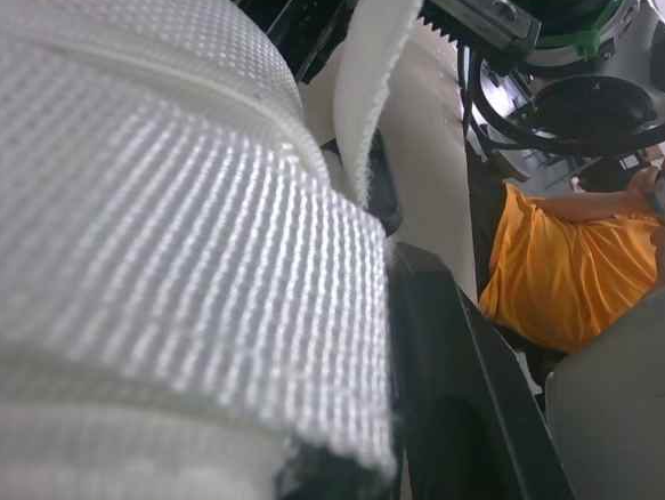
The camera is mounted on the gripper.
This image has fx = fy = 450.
the orange shirt located at (x=561, y=280) depth (from camera) - 36 inches
pixel (x=194, y=3) depth (from camera) - 3 inches
pixel (x=524, y=208) depth (from camera) - 38 inches
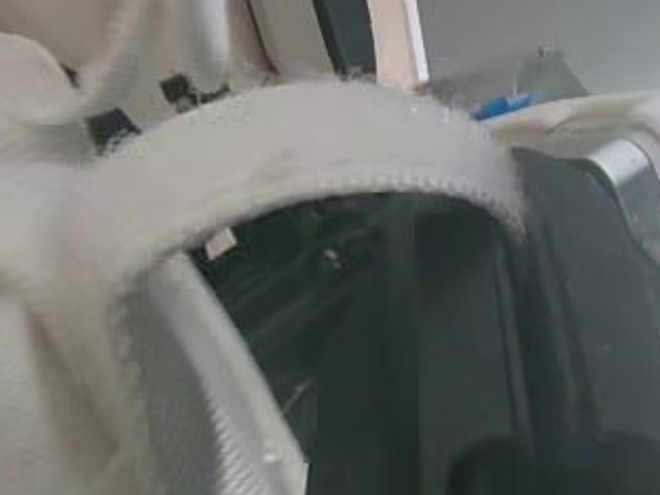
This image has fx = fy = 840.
pixel (x=11, y=386) depth (from camera) - 3 inches
pixel (x=64, y=398) depth (from camera) - 3 inches
pixel (x=637, y=130) depth (from camera) - 5 inches
